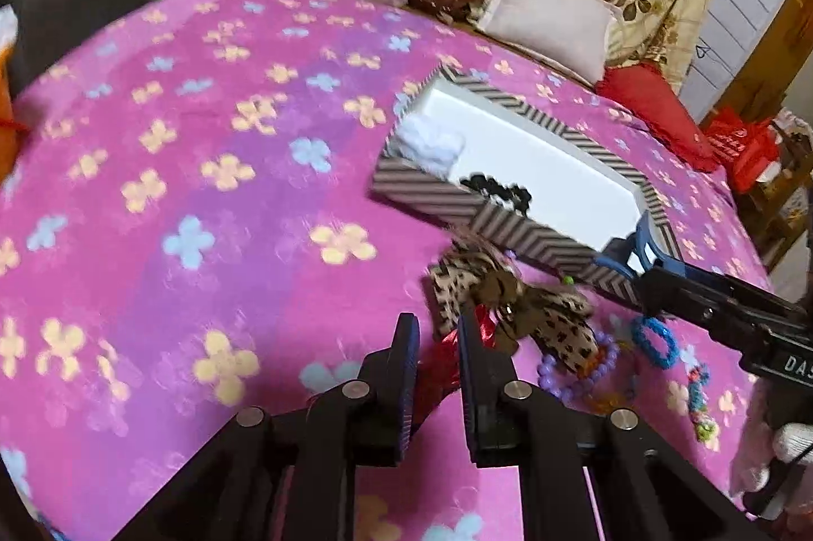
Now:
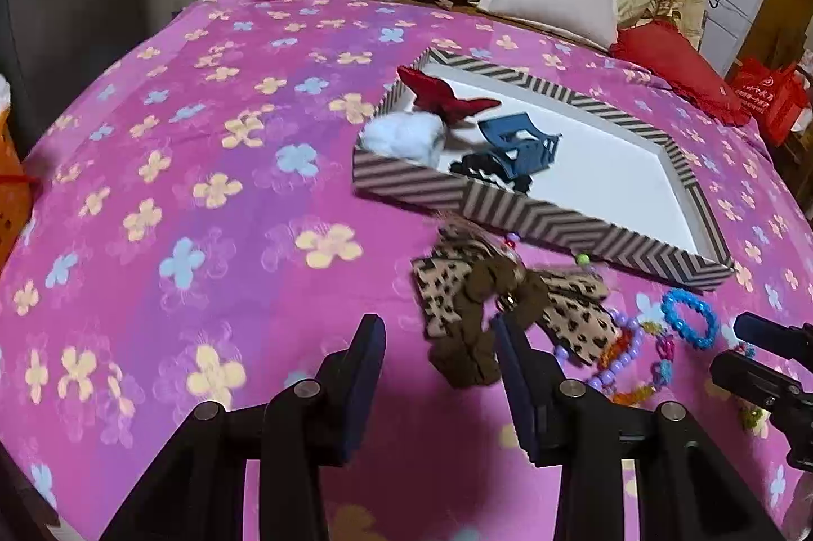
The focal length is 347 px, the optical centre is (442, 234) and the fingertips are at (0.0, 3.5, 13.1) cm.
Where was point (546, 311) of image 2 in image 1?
[538, 323]
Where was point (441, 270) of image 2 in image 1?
[453, 278]
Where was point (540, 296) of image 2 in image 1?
[536, 309]
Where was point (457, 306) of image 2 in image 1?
[463, 312]
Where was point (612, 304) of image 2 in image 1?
[592, 322]
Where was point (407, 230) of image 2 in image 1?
[417, 237]
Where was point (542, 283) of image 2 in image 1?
[539, 297]
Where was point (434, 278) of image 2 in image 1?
[448, 284]
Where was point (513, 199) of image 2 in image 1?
[519, 221]
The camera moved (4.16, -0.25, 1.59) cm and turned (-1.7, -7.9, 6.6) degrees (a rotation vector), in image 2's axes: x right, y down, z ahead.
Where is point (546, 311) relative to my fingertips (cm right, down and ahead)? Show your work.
Match in image 1: (538, 323)
Lens distortion: small
With the camera's turn undone = (538, 323) rotated by (1.7, 7.9, -6.6) degrees = (601, 301)
Parallax in x = 601 − 546 = 55 px
Pixels from centre = 601 − 442 = 159 px
Depth = (focal length × move right − pixels from centre × move ahead) / parallax = (347 × 4.16 − 159 × 1.59) / 55 = (1443.52 − 252.81) / 55 = 1190.71 / 55 = 21.6 cm
Right of the camera ≈ 6.8 cm
Down from the camera ≈ 5.1 cm
Offset = (right, down, depth) − fingertips = (6.8, 5.1, 21.6) − (0.0, 3.5, 13.1) = (6.8, 1.6, 8.5) cm
Would closing now pinch that exact spot? no
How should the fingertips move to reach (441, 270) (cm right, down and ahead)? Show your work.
Match in image 1: (453, 278)
Lens distortion: small
With the camera's turn undone = (453, 278) rotated by (1.7, 7.9, -6.6) degrees = (506, 264)
Parallax in x = 506 − 441 = 65 px
Pixels from centre = 506 − 442 = 64 px
Depth = (focal length × move right − pixels from centre × move ahead) / parallax = (347 × 4.16 − 64 × 1.59) / 65 = (1443.52 − 101.76) / 65 = 1341.76 / 65 = 20.6 cm
Right of the camera = (x − centre x) × depth / focal length = (441 − 442) × 20.6 / 347 = -0.1 cm
Down from the camera = (y − centre y) × depth / focal length = (270 − 234) × 20.6 / 347 = 2.1 cm
Offset = (right, down, depth) − fingertips = (-0.1, 2.1, 20.6) − (0.0, 3.5, 13.1) = (-0.1, -1.4, 7.5) cm
Would closing now pinch that exact spot? no
